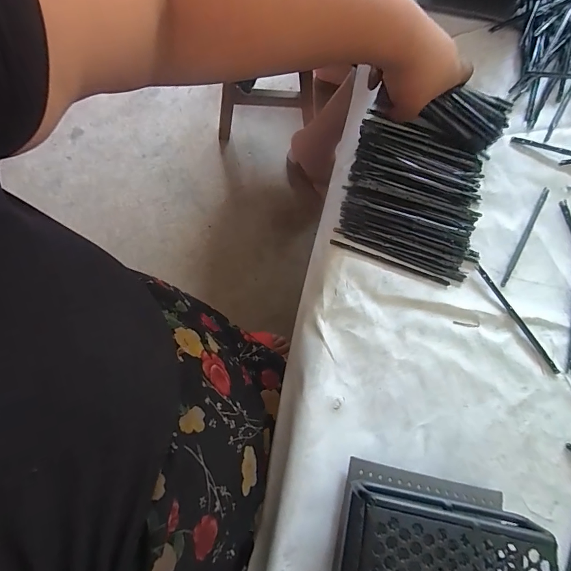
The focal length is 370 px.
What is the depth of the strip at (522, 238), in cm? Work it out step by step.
Endpoints: (547, 188), (501, 287)
Real size: about 12.2 cm
Size in the image = sqrt((547 - 501)^2 + (287 - 188)^2) = 109 px
Depth = focal length * real size / size in the image = 370 * 12.2 / 109 = 41.4 cm
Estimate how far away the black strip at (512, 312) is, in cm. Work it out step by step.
Endpoints: (476, 265), (559, 374)
Real size: about 14.5 cm
Size in the image = sqrt((559 - 476)^2 + (374 - 265)^2) = 137 px
Depth = focal length * real size / size in the image = 370 * 14.5 / 137 = 39.2 cm
